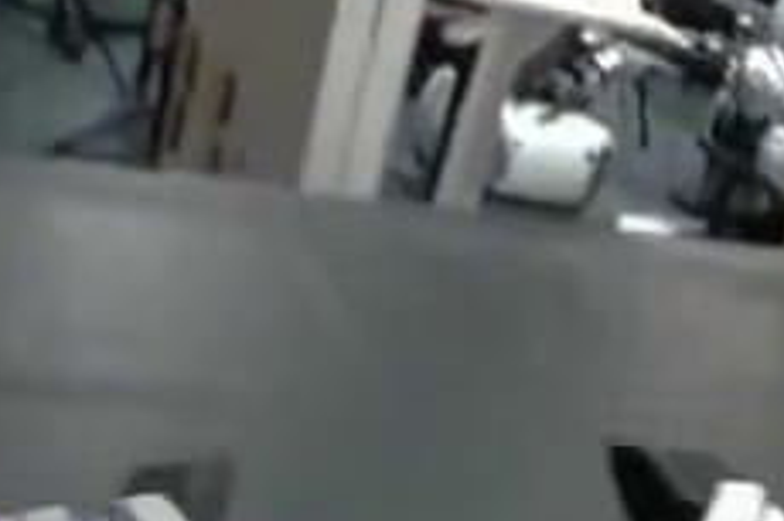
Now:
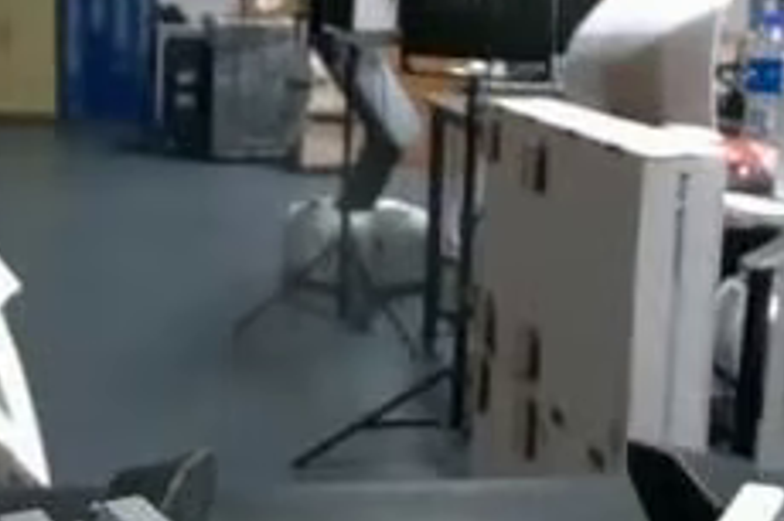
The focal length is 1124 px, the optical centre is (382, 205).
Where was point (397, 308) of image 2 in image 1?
[113, 44]
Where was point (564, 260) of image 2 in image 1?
[269, 4]
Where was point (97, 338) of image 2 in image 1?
out of view
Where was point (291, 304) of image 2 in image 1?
out of view
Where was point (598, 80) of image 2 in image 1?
out of view
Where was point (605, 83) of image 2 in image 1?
out of view
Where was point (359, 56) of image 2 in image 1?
out of view
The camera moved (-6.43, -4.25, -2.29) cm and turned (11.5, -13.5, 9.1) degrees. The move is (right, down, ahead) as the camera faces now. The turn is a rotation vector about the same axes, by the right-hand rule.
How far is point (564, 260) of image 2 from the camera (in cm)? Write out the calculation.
In image 1: (269, 4)
Lens distortion: small
With the camera's turn undone = (269, 4) rotated by (-11.5, 13.5, -9.1) degrees = (522, 231)
Disparity in x = 522 - 564 = -42 px
Pixels from centre = 522 - 382 = 140 px
Depth = (focal length * move right - pixels from centre * move ahead) / disparity = (1124 * (-6.43) - 140 * (-2.29)) / (-42) = (-7227.32 - (-320.6)) / (-42) = -6906.72 / (-42) = 164.4 cm
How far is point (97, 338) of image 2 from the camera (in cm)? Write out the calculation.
In image 1: out of view, so can't triangulate
Depth ≈ 336.5 cm
